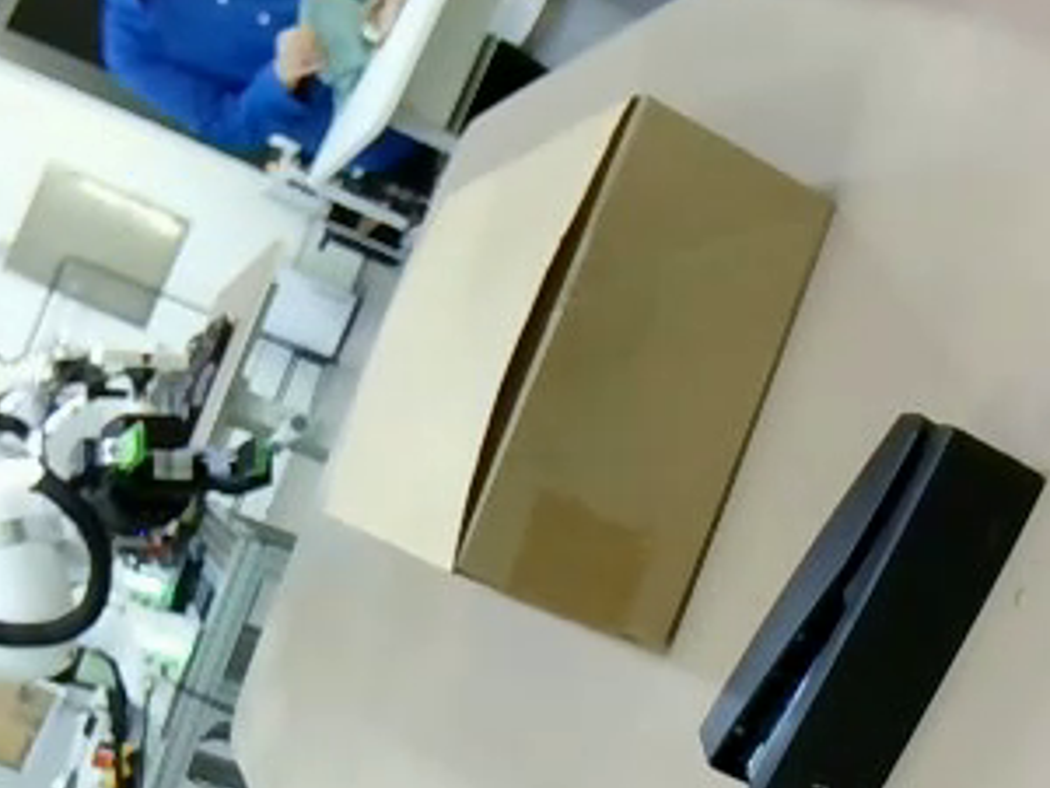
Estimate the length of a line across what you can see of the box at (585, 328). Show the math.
Physical span ≈ 18.1 cm
Edges: (488, 584), (669, 110)
Apparent span = sqrt((669 - 488)^2 + (584 - 110)^2) = 507 px
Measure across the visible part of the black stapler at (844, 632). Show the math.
Physical span ≈ 4.9 cm
Edges: (782, 597), (938, 685)
Apparent span = sqrt((938 - 782)^2 + (685 - 597)^2) = 179 px
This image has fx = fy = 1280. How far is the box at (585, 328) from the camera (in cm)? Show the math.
Depth = focal length * physical span / apparent span = 1280 * 18.1 / 507 = 45.7 cm
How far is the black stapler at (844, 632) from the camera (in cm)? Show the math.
Depth = focal length * physical span / apparent span = 1280 * 4.9 / 179 = 35.0 cm
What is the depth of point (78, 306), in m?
5.829
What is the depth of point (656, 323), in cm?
45.1
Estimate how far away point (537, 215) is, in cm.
49.6
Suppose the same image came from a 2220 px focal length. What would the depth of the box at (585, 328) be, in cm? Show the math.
Depth = focal length * physical span / apparent span = 2220 * 18.1 / 507 = 79.3 cm
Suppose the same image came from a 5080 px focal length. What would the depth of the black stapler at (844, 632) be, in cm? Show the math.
Depth = focal length * physical span / apparent span = 5080 * 4.9 / 179 = 139.1 cm
